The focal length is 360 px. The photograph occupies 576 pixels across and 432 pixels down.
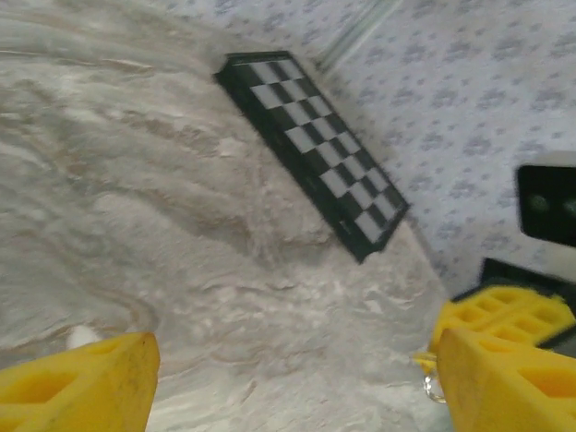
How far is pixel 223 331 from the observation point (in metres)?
0.341

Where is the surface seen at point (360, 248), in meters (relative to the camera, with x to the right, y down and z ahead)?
(0.099, 0.045, 0.497)

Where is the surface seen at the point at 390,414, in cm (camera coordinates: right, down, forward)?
(12.0, 23.1, 42.0)

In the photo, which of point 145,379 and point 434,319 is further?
point 434,319

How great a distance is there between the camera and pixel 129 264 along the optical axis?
31.4 cm

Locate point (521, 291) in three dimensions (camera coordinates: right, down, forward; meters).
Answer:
(0.089, 0.029, 0.138)

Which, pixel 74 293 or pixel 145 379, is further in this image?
pixel 74 293

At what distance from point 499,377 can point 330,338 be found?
37.0cm

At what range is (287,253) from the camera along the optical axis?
1.471 feet

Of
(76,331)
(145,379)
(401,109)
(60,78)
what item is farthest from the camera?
(401,109)

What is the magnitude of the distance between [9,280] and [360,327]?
369 millimetres

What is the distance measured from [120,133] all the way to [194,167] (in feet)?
0.280

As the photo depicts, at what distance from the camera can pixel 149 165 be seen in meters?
0.379

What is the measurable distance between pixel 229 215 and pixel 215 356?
0.158m

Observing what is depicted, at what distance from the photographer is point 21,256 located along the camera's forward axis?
0.264m

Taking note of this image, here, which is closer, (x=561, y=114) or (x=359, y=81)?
(x=561, y=114)

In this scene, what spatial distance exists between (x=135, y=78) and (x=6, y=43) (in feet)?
0.404

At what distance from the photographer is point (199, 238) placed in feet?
1.231

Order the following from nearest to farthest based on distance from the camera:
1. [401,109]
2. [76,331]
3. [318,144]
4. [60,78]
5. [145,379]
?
[145,379] → [76,331] → [60,78] → [318,144] → [401,109]

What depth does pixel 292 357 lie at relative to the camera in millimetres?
371

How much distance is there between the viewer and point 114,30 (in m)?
0.443

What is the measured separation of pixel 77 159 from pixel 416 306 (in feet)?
1.622

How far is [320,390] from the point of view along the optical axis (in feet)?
1.222
